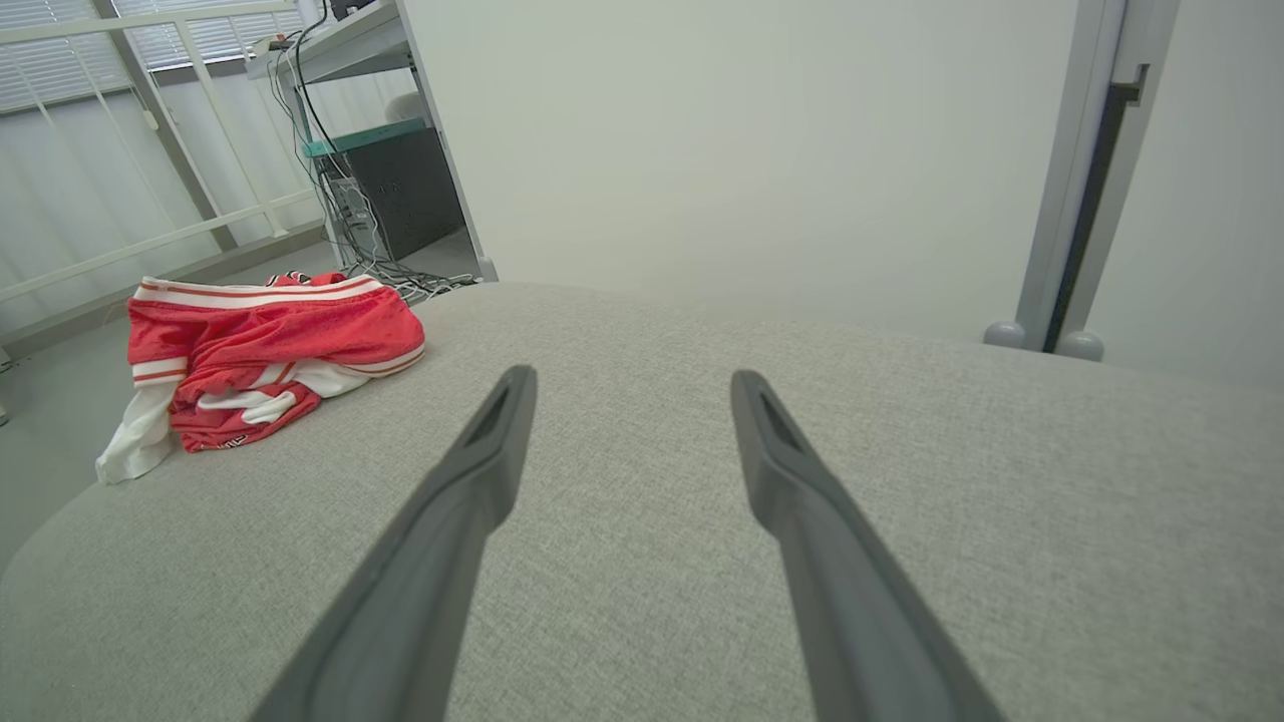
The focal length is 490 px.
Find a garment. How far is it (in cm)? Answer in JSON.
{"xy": [247, 352], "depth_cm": 34.2}
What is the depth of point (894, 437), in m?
0.250
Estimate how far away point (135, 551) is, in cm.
28.2
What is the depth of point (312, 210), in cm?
283.3
